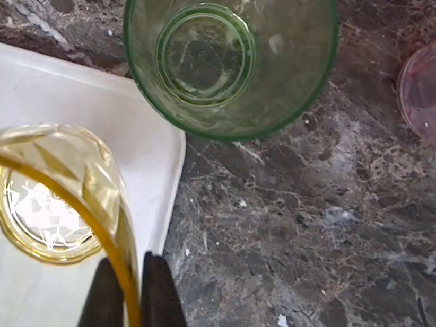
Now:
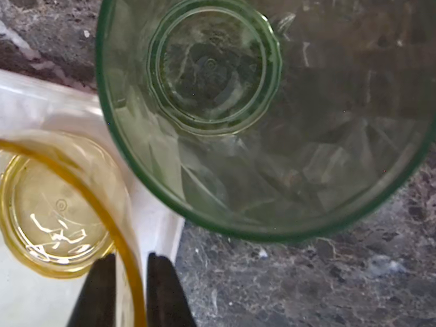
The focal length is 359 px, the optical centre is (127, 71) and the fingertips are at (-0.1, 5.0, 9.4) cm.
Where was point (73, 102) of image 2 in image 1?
[99, 82]
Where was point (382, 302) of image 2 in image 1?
[337, 244]
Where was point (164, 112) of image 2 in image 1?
[168, 91]
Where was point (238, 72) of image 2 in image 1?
[224, 62]
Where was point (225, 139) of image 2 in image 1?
[214, 112]
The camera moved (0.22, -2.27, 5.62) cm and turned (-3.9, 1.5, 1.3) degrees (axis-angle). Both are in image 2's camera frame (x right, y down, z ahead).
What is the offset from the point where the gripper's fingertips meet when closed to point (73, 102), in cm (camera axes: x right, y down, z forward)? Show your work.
Match in image 1: (99, 82)
Lens distortion: small
Corrected for the turn = (99, 82) rotated by (3.9, -1.5, -1.3) degrees = (89, 58)
Shift in y = 58 - 102 = -44 px
Pixels from centre = 58 - 71 = -13 px
Depth = (focal length * move down - pixels from centre * move ahead) / shift = (359 * (-2.27) - (-13) * 5.62) / (-44) = (-814.93 - (-73.06)) / (-44) = -741.87 / (-44) = 16.9 cm
Right of the camera ≈ -2.5 cm
Down from the camera ≈ 1.3 cm
Offset = (right, down, depth) - fingertips = (-2.5, 1.3, 16.9) - (-0.1, 5.0, 9.4) = (-2.4, -3.7, 7.5) cm
If I closed now, would that point be between the fingertips? no
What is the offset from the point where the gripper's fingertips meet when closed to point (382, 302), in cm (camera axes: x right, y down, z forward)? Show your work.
Match in image 1: (337, 244)
Lens distortion: small
Corrected for the turn = (337, 244) rotated by (3.9, -1.5, -1.3) degrees = (322, 208)
Shift in y = 208 - 302 = -94 px
Pixels from centre = 208 - 71 = 137 px
Depth = (focal length * move down - pixels from centre * move ahead) / shift = (359 * (-2.27) - 137 * 5.62) / (-94) = (-814.93 - 769.94) / (-94) = -1584.87 / (-94) = 16.9 cm
Right of the camera ≈ 12.1 cm
Down from the camera ≈ 10.2 cm
Offset = (right, down, depth) - fingertips = (12.1, 10.2, 16.9) - (-0.1, 5.0, 9.4) = (12.2, 5.2, 7.5) cm
If I closed now, would that point be between the fingertips? no
